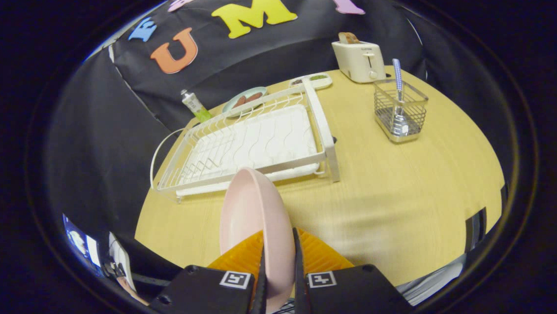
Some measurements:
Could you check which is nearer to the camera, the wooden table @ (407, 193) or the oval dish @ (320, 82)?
Should be the wooden table.
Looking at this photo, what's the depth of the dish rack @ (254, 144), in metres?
About 0.388m.
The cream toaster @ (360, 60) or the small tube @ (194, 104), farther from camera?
The small tube lies farther out.
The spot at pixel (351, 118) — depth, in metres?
About 0.358m from the camera.
